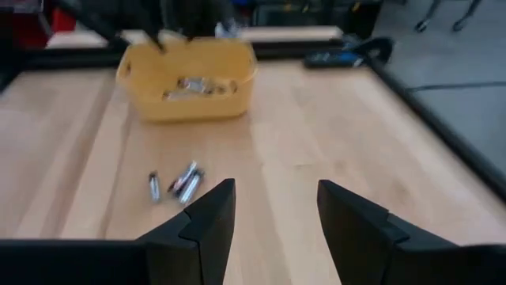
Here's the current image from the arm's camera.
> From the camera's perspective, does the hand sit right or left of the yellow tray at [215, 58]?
Right
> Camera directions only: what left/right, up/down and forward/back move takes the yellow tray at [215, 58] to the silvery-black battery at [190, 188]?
Left: 0.2 inches / down: 8.4 inches / back: 6.3 inches
